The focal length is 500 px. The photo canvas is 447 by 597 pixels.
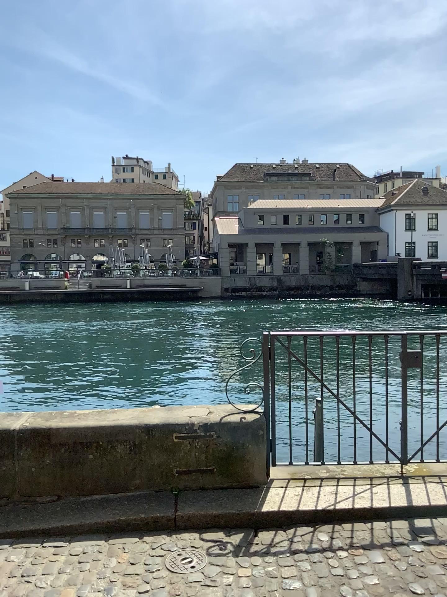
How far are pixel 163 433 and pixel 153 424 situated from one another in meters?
0.09

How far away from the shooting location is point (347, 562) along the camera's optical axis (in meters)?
2.60

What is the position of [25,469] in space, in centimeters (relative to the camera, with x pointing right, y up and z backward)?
(-134, -116, -335)

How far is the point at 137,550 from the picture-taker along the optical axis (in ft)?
9.15

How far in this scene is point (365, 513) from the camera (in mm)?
3057

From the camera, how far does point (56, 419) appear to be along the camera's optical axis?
3402 millimetres

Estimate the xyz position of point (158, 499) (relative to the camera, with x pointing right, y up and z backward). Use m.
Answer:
(-0.44, -1.34, -3.28)

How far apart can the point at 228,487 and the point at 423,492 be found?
1.28m

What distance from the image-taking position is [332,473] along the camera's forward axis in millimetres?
3596

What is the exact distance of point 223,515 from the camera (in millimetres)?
3074

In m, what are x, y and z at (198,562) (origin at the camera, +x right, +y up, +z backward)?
(-0.14, -1.41, -2.63)

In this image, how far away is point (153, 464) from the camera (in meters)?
3.41

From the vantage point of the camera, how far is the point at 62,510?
3.20 meters

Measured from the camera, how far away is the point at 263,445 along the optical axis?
347 centimetres
